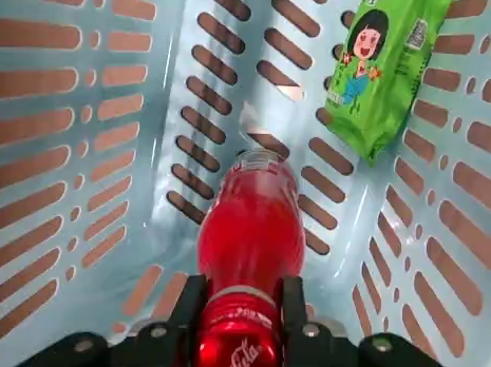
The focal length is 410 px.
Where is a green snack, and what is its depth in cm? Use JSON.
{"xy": [389, 45], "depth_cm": 22.4}
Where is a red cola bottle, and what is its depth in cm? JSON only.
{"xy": [248, 239], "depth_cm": 15.9}
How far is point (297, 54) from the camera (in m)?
0.28
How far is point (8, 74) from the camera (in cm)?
15.5
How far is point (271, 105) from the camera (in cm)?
28.5
